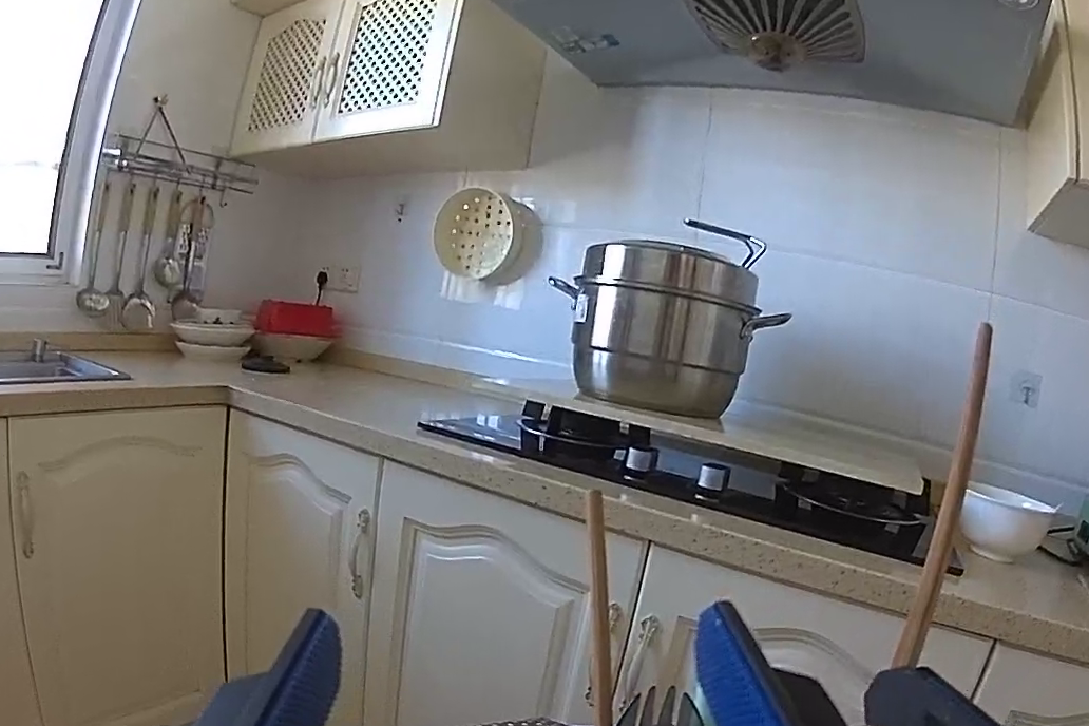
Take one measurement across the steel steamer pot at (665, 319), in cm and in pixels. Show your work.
True size ~ 27.9 cm
Edges: (573, 353), (754, 304)
Size in pixels = sqrt((754 - 573)**2 + (353 - 304)**2) = 188 px
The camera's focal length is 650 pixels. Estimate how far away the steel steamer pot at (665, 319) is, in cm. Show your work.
Depth = focal length * true size / size in pixels = 650 * 27.9 / 188 = 96.5 cm
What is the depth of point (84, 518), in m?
0.881
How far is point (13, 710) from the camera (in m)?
0.787
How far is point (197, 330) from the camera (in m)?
1.399
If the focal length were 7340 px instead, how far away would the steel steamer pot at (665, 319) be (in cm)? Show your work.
Depth = focal length * true size / size in pixels = 7340 * 27.9 / 188 = 1089.3 cm
